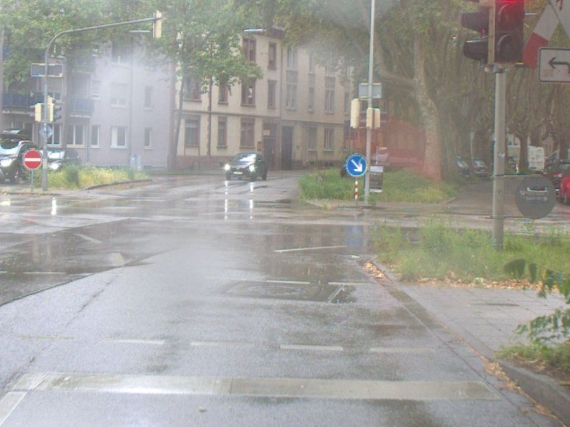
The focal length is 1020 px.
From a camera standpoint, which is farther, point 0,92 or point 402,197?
point 0,92

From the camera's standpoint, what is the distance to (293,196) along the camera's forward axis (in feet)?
121

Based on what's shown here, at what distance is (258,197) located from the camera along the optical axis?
30.6 m

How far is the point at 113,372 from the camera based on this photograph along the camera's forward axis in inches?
275

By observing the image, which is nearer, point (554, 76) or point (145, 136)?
point (554, 76)

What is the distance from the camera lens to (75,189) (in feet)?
121

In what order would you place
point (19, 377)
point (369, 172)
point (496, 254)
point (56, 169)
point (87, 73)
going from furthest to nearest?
1. point (87, 73)
2. point (56, 169)
3. point (369, 172)
4. point (496, 254)
5. point (19, 377)

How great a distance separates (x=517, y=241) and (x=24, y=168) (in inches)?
840

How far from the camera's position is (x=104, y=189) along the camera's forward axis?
36.8 meters

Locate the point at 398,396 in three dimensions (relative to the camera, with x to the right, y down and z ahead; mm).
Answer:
(707, 1088, 6502)

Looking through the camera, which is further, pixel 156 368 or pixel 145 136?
pixel 145 136

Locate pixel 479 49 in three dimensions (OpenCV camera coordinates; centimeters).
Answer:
(188, -152, 993)

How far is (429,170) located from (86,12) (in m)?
22.2

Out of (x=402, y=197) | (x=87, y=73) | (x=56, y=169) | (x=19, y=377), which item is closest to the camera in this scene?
(x=19, y=377)

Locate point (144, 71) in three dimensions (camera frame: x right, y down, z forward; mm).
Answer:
(-10013, -9575, 71930)

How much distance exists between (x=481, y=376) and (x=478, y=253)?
21.7ft

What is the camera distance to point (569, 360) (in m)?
6.94

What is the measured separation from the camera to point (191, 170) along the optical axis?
234ft

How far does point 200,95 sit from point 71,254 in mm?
46818

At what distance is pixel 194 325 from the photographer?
8.81m

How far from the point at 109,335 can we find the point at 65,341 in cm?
41

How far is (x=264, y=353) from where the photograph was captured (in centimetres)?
772

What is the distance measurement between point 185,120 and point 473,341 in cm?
6916
